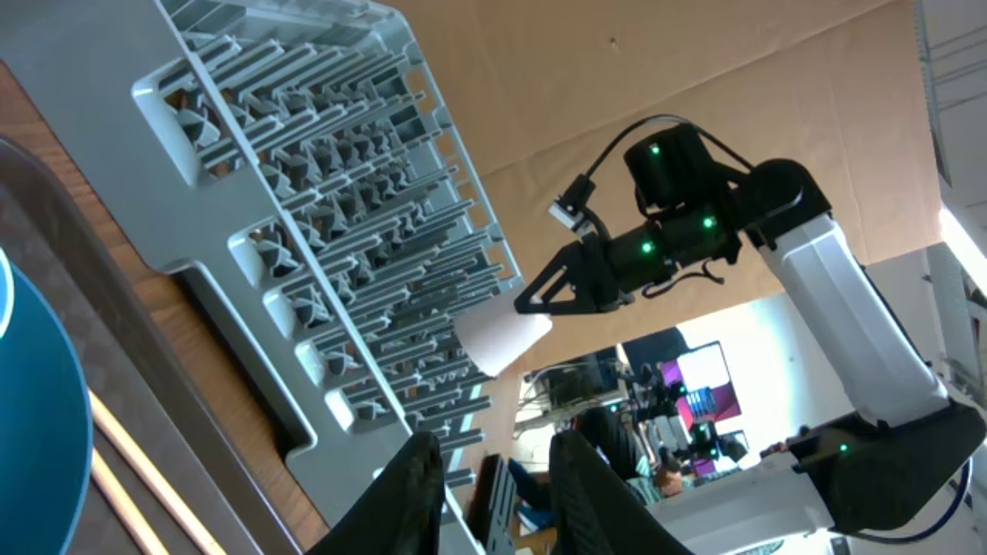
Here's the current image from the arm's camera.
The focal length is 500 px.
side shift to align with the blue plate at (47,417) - Left by 18cm
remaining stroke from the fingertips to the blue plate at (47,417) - 9cm
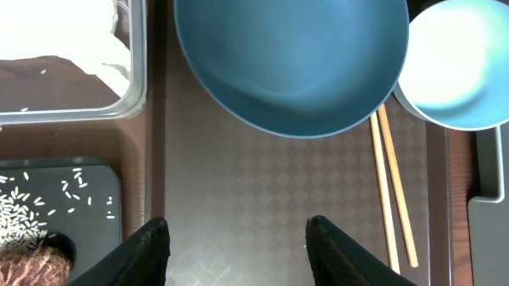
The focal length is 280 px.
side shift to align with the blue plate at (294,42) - Right by 5cm
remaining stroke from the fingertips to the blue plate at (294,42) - 21cm
